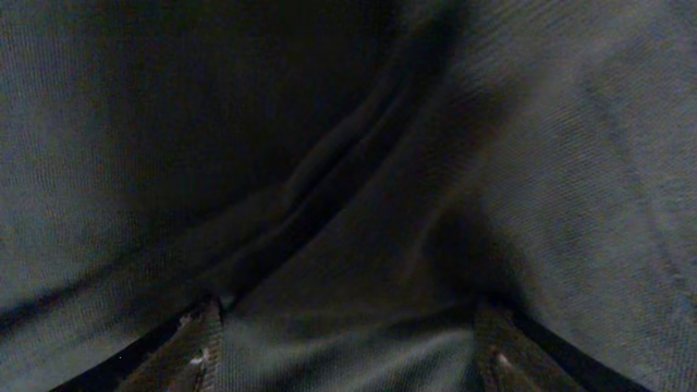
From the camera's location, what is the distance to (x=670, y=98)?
0.275 feet

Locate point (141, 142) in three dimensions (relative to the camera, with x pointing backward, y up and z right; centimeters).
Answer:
(-9.1, 1.4, -5.3)

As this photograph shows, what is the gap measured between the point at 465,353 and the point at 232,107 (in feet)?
0.307

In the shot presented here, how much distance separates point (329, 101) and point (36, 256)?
3.74 inches

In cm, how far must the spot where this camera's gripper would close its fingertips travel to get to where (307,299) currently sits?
1.2

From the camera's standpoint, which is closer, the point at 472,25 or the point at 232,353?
the point at 472,25

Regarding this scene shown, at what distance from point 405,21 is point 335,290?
0.070 meters

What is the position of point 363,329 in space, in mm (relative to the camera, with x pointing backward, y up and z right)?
(-101, -39, 5)

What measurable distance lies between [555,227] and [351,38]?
7.2 centimetres

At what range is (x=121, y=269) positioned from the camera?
0.328 feet

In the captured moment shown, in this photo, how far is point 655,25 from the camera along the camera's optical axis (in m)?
0.080

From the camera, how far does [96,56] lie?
0.086m

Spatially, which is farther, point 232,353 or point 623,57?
point 232,353

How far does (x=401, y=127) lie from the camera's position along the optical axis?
8.7 centimetres

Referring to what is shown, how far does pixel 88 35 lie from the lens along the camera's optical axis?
8.5 centimetres

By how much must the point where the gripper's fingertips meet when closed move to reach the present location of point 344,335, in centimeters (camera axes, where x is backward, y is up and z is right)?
(-0.7, -0.6, 0.0)

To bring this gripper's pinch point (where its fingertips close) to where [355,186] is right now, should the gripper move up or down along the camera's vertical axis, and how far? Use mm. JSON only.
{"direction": "up", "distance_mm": 37}

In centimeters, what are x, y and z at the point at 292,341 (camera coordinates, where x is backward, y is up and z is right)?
(-10.2, -4.2, -1.5)

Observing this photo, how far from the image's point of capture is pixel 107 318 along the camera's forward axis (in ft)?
0.342

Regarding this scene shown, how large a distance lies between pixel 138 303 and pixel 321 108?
77 millimetres

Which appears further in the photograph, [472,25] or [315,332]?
[315,332]

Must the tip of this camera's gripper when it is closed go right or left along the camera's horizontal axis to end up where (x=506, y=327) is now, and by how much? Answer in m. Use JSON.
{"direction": "right", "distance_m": 0.036}

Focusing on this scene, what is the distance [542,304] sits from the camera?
0.098 metres

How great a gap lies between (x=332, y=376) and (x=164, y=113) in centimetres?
8.7

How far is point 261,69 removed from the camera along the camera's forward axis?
0.085m
